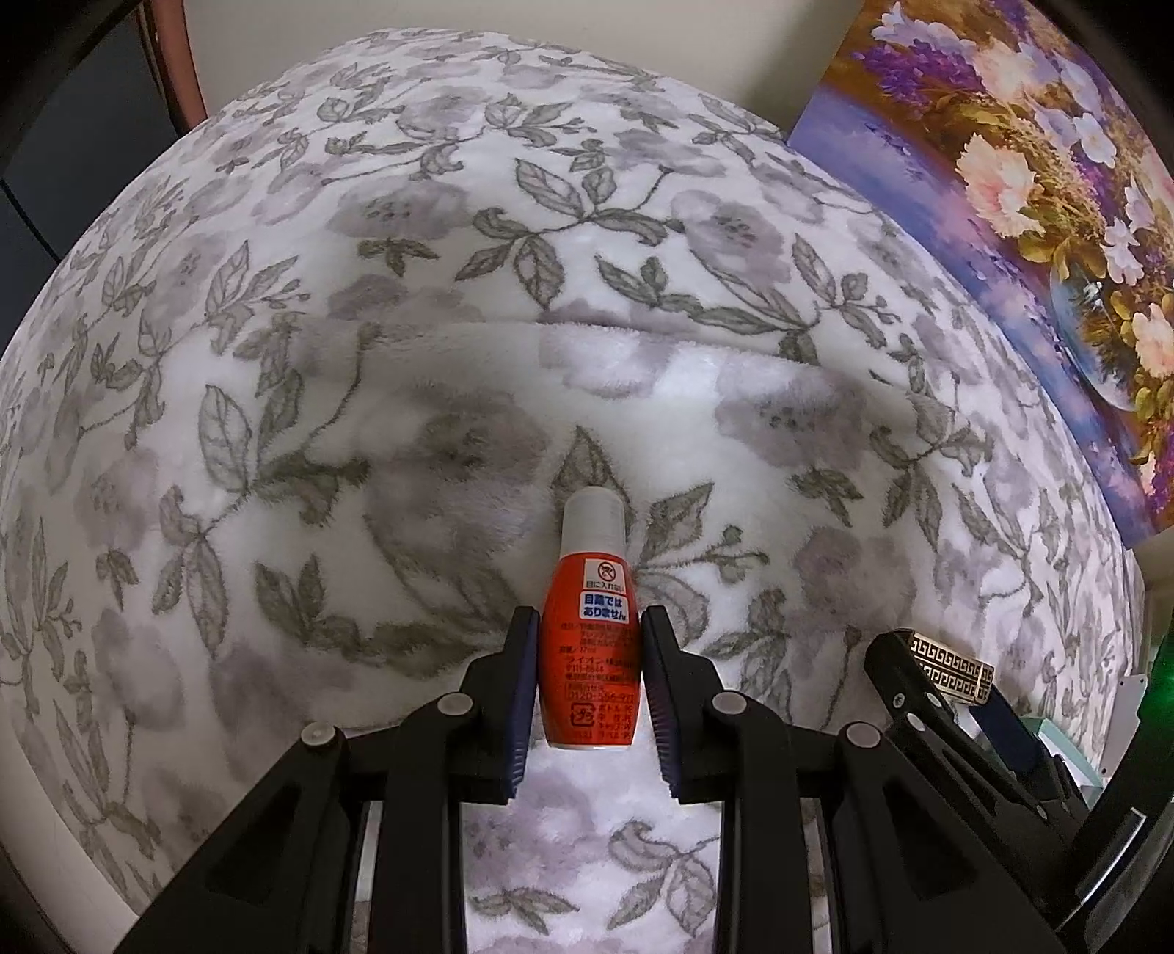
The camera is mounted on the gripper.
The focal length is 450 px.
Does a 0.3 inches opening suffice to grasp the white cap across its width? no
